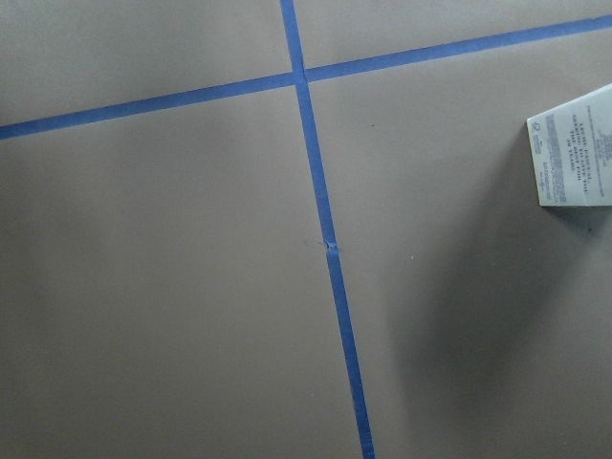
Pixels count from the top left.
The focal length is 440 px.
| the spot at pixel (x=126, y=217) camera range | 35.0 cm |
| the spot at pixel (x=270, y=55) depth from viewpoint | 34.4 cm |
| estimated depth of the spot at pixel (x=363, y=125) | 34.9 cm |
